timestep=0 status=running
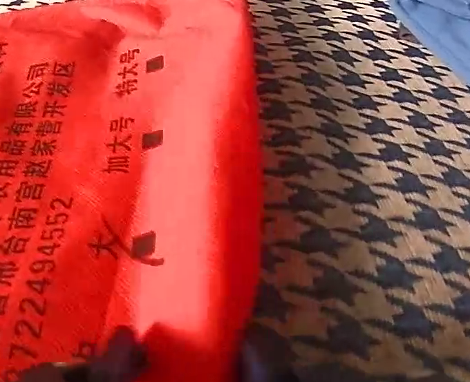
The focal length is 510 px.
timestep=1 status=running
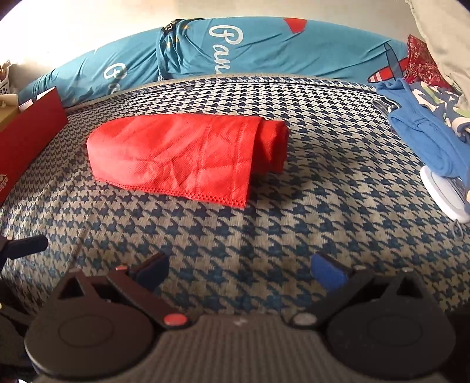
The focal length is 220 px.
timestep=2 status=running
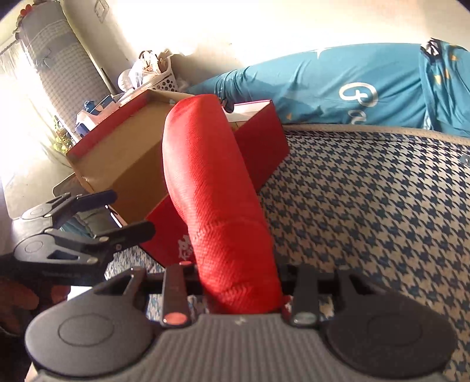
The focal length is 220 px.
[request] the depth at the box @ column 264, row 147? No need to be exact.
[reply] 38 cm
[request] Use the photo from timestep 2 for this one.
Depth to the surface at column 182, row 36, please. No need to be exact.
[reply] 59 cm
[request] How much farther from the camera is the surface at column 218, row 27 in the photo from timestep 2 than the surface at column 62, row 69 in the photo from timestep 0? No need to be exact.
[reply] 22 cm
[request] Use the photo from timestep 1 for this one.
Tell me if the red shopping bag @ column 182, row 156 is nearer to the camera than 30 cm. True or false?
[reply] true
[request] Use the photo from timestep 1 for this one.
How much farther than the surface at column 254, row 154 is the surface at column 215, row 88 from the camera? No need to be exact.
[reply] 24 cm
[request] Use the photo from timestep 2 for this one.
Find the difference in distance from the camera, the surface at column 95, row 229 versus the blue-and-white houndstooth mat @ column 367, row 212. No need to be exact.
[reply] 23 cm
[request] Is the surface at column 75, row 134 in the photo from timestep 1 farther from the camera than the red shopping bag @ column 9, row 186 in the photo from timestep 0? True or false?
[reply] true
